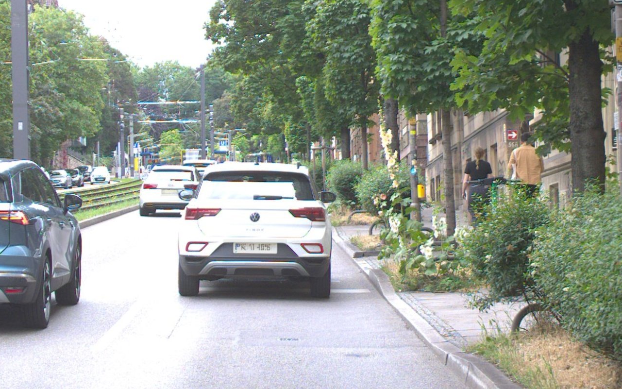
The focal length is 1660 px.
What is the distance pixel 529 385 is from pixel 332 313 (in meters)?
7.07

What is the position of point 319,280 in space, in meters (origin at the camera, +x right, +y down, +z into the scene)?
(0.09, 0.95, 18.50)

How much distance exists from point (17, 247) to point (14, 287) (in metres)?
0.34

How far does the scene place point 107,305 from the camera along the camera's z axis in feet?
59.8

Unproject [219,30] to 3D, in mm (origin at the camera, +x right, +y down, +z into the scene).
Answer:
(-2582, -4569, 46705)

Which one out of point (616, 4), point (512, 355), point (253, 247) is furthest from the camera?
point (253, 247)

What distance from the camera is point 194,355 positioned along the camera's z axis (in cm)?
1354

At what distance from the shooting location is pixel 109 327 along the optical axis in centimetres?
1575

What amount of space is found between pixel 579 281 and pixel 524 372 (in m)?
2.46

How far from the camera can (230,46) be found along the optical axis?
4570cm

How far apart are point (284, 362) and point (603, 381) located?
367 centimetres

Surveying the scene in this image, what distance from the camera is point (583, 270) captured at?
8464mm

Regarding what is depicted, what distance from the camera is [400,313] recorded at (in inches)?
692

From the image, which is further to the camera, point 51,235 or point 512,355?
point 51,235

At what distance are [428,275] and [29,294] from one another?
6.92 m

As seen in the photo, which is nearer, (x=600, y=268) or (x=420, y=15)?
(x=600, y=268)

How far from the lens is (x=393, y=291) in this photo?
19856 millimetres

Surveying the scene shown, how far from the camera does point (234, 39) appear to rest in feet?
155

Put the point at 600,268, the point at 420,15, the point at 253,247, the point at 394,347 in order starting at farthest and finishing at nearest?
the point at 420,15 > the point at 253,247 > the point at 394,347 > the point at 600,268

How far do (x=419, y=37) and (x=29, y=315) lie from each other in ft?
24.9

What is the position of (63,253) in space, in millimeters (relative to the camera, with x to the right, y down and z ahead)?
(-2353, 560, 15812)

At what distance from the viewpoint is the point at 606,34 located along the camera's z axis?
10775 mm

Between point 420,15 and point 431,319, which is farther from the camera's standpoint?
point 420,15
